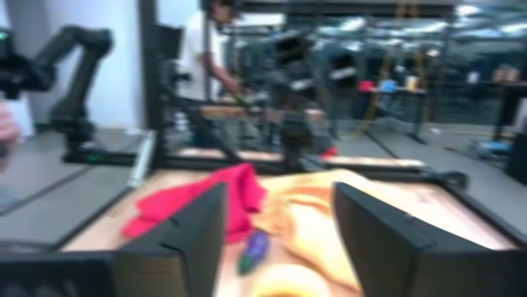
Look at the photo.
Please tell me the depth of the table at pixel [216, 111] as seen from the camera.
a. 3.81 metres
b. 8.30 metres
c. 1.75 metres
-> c
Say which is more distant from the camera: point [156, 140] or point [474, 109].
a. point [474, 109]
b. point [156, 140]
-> a
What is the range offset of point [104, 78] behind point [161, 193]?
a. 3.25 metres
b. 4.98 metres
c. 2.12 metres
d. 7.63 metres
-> a
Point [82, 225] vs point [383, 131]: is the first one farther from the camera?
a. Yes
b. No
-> b
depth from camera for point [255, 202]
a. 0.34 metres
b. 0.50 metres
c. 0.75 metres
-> b
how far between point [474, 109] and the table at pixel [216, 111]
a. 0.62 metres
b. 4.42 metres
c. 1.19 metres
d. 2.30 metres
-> b
